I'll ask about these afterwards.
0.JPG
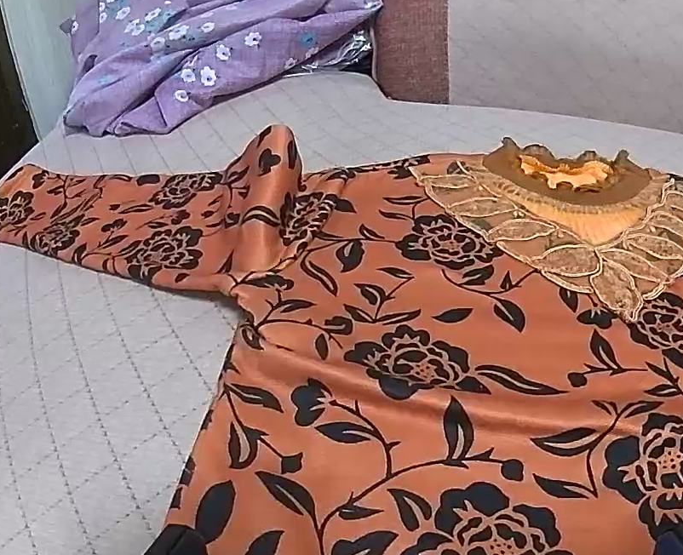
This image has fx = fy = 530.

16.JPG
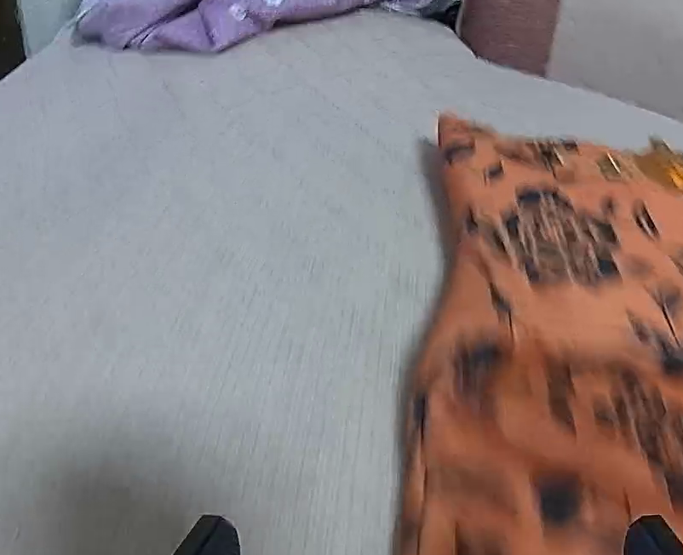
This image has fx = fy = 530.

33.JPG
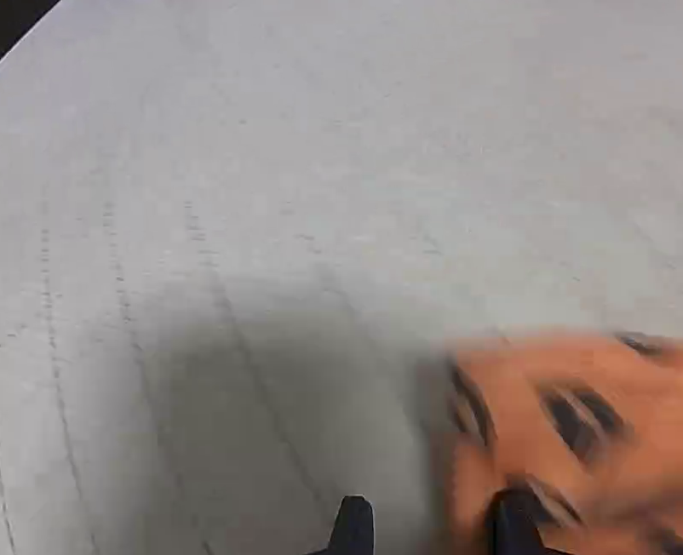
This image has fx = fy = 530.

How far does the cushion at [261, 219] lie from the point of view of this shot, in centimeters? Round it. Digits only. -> 18
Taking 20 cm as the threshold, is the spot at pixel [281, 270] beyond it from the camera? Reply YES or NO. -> NO
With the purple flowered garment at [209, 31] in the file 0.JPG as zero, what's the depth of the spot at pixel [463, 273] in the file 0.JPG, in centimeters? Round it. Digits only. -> -29
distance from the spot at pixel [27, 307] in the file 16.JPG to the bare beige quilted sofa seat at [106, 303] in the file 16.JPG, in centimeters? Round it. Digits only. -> 5
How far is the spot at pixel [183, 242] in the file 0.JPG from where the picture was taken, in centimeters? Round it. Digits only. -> 41
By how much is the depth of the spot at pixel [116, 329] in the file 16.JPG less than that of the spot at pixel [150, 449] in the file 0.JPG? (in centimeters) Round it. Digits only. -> 4
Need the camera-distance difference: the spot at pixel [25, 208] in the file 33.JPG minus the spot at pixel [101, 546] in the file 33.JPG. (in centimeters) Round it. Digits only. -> 10
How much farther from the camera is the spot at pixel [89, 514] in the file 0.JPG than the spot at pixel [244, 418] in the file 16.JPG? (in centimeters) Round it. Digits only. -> 4
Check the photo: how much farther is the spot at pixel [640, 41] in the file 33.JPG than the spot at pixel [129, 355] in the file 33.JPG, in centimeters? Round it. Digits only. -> 8
